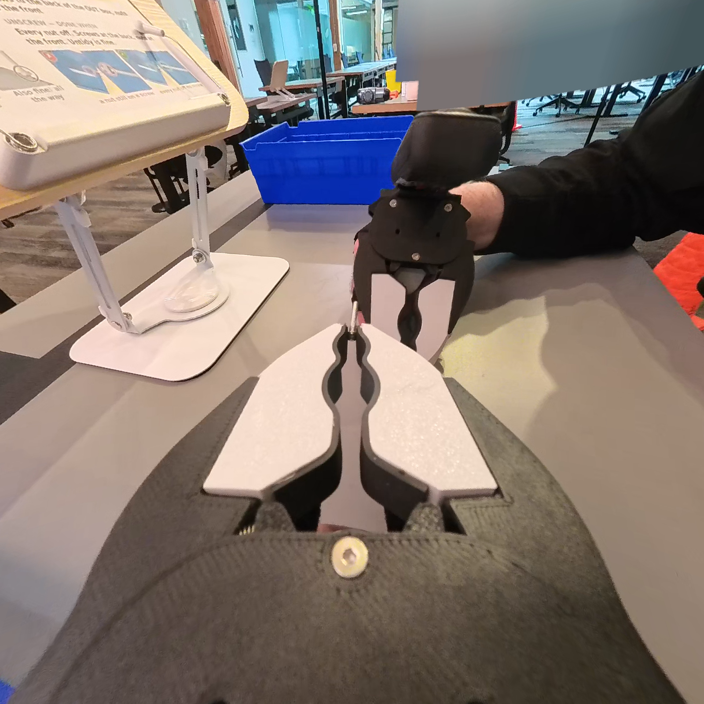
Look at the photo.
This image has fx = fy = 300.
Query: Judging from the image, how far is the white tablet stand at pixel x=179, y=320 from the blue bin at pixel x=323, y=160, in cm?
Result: 36.6 centimetres.
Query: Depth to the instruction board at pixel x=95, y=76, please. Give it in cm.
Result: 22.3 centimetres.
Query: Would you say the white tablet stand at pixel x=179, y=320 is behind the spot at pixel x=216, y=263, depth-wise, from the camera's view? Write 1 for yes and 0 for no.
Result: 0
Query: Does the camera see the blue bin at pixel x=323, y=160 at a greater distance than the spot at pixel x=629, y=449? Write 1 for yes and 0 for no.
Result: 1
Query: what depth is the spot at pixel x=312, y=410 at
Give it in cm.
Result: 8.2 centimetres.
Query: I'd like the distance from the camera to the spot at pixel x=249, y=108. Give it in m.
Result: 2.467 metres.
